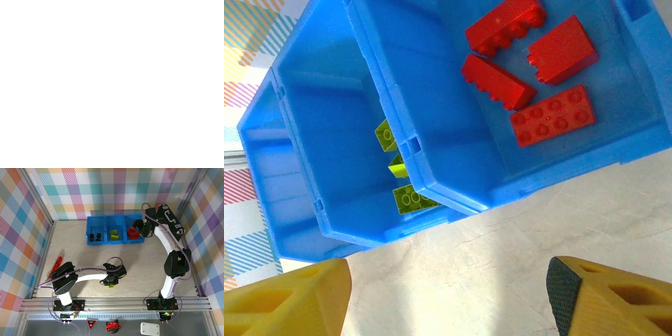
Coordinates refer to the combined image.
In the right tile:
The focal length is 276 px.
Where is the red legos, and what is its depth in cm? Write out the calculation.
Position in the image: (532, 63)
Edges: (548, 33), (573, 74)
Apparent span = √((573 − 548)² + (74 − 33)²) = 48 px
Real span ≈ 3.7 cm
Distance = focal length × real span ÷ apparent span = 276 × 3.7 ÷ 48 = 21.3 cm
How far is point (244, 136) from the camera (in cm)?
39.4
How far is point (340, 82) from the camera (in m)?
0.357
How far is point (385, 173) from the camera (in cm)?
36.3
